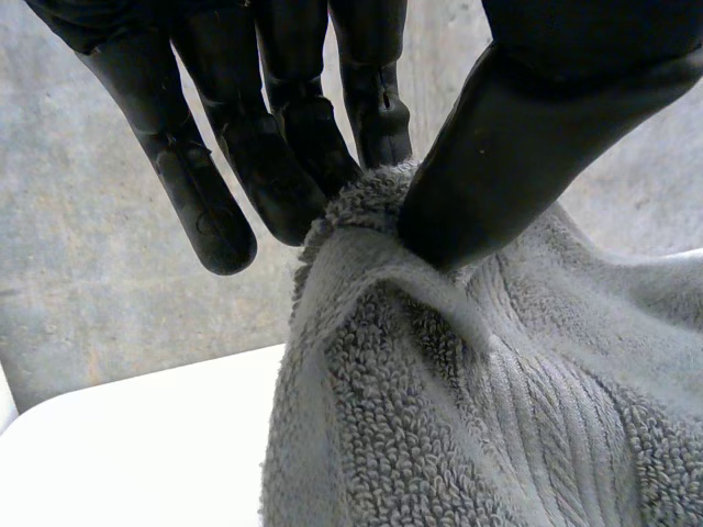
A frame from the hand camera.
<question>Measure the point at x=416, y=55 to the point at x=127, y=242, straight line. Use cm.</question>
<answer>My estimate is 44.6 centimeters.</answer>
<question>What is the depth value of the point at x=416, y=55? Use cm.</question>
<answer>I'd say 58.1 centimeters.</answer>
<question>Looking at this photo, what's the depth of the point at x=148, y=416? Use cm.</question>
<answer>It's about 45.9 centimeters away.</answer>
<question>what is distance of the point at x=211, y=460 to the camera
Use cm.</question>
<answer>Roughly 37.6 centimeters from the viewpoint.</answer>
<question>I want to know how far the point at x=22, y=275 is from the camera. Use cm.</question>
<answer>That's 49.5 centimeters.</answer>
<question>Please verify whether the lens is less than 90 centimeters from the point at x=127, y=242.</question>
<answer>Yep</answer>
